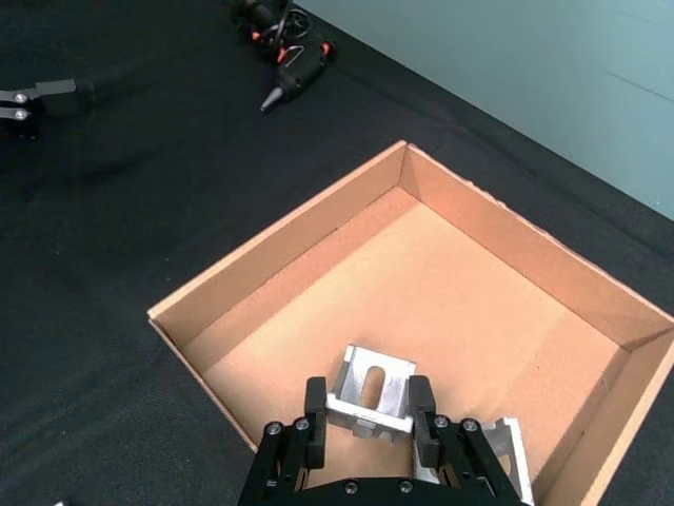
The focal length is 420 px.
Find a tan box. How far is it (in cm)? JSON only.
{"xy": [403, 263], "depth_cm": 28.0}
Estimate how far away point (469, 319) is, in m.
0.258
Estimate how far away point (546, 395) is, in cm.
23.3
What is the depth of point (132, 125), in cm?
34.9
